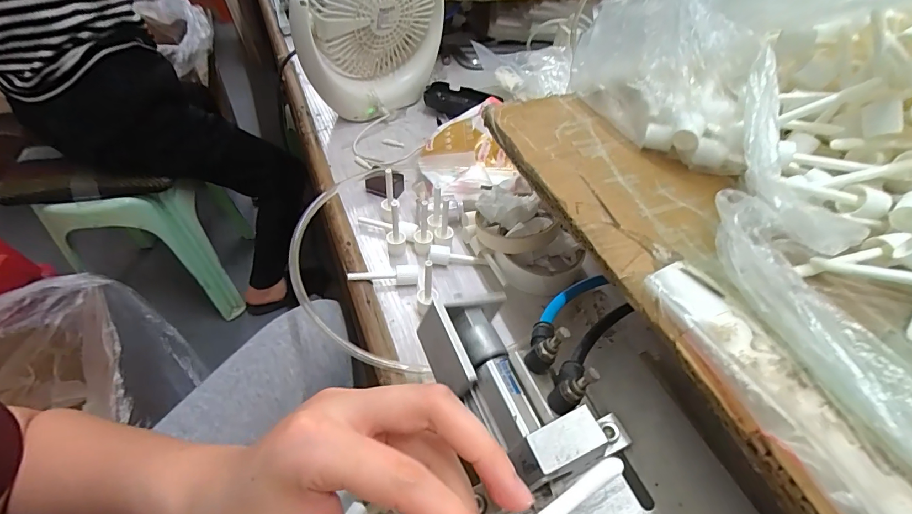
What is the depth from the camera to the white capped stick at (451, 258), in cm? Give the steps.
Edge pixels: (429, 253), (487, 263)
Actual span across the line of sight ≈ 5.9 cm
Span in the image = √((487 - 429)² + (263 - 253)²) = 59 px
Focal length ≈ 420 px
Depth = focal length · actual span / span in the image = 420 · 5.9 / 59 = 42.0 cm
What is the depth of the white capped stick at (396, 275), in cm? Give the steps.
Edge pixels: (346, 275), (419, 275)
Actual span across the line of sight ≈ 6.9 cm
Span in the image = 419 - 346 = 73 px
Depth = focal length · actual span / span in the image = 420 · 6.9 / 73 = 39.7 cm
